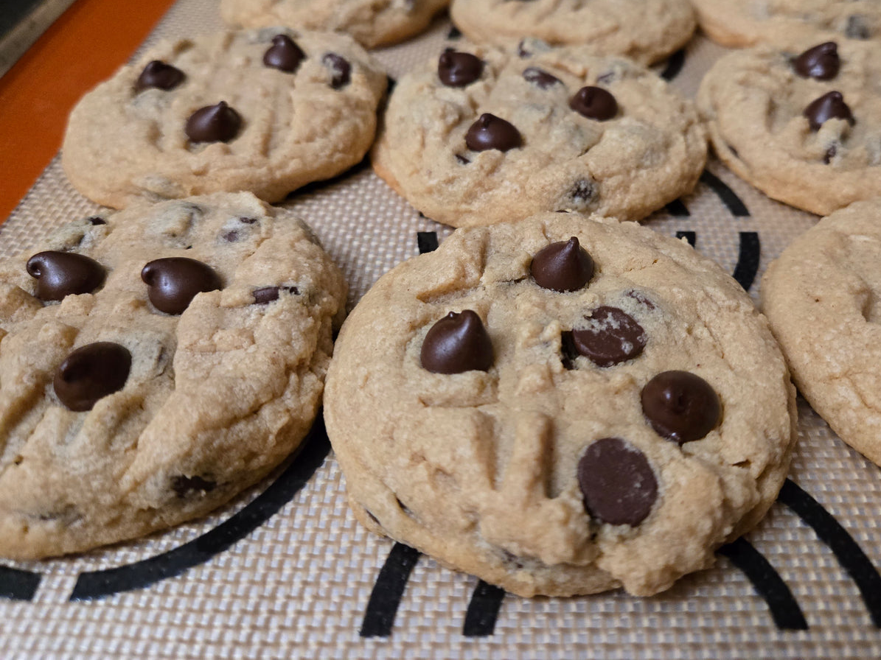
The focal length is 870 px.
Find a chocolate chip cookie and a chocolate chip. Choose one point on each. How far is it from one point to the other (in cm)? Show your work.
Chocolate chip cookie: at (562, 408), depth ≈ 14.0 cm
Chocolate chip: at (617, 482), depth ≈ 13.1 cm
Offset across the image ≈ 1.3 cm
Depth offset = 14.0 - 13.1 = 0.9 cm
Total distance = sqrt(offset across the image^2 + depth offset^2) = sqrt(1.3^2 + 0.9^2) = 1.6 cm
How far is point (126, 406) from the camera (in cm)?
14.0
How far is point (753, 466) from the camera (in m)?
0.137
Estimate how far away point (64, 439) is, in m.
0.138
